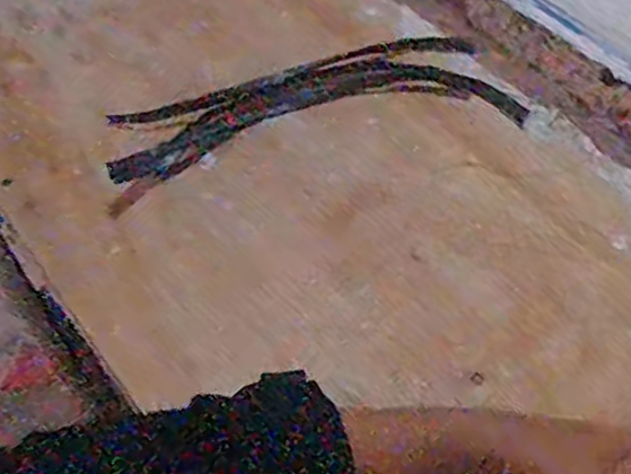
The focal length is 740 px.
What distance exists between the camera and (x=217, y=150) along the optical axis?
21.27 inches

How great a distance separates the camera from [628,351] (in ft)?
1.50

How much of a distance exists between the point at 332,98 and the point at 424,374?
234 millimetres

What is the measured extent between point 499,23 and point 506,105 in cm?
7.2

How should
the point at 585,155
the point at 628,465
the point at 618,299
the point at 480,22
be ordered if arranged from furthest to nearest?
the point at 480,22, the point at 585,155, the point at 618,299, the point at 628,465

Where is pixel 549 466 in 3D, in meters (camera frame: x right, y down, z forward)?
(0.127, 0.125, 0.405)

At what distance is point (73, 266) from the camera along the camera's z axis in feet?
1.58

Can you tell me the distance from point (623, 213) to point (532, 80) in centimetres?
12.7

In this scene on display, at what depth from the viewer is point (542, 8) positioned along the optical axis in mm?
565

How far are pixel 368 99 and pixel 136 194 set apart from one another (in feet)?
0.63

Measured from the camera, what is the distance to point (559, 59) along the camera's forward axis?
55.6 cm

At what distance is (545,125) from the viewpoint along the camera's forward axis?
0.56 metres

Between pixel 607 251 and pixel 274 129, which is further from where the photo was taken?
pixel 274 129

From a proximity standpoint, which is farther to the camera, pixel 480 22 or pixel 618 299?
pixel 480 22

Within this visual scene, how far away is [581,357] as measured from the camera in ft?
1.49

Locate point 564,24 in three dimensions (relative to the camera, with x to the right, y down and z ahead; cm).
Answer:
(18.7, -15.9, 56.0)

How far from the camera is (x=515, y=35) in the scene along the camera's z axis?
579 mm

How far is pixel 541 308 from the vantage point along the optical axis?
1.552 feet

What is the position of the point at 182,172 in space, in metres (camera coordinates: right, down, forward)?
(-0.095, -0.046, 0.528)

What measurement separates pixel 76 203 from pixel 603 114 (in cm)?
38.8

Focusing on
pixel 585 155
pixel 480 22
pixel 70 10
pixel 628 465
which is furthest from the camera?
pixel 70 10

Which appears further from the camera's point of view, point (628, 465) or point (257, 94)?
point (257, 94)

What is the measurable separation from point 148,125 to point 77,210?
8.5 cm
